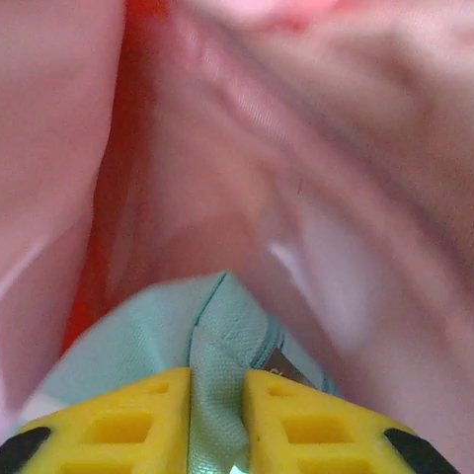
I need the offset from my fingertips to the light-blue fabric pouch at pixel column 147, row 336 along my own left/right, up/down and forward/back axes.
Answer: 1.8 cm to the left, 0.8 cm up, 0.9 cm forward
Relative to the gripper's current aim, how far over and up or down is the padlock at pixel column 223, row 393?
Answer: no padlock visible
